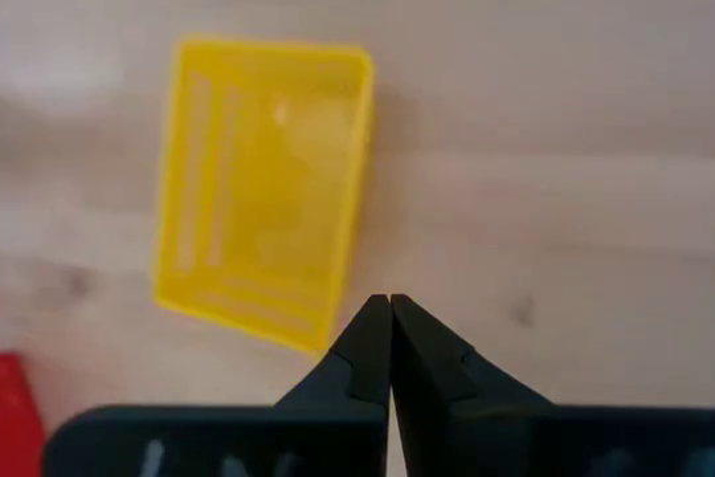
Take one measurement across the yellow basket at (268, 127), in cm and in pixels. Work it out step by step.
Physical size ≈ 16.1 cm
Edge pixels: (244, 329), (279, 44)
Apparent size = √((279 − 244)² + (329 − 44)²) = 287 px
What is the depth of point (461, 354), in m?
0.070
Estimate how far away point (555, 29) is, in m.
0.221
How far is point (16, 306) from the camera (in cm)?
41.1
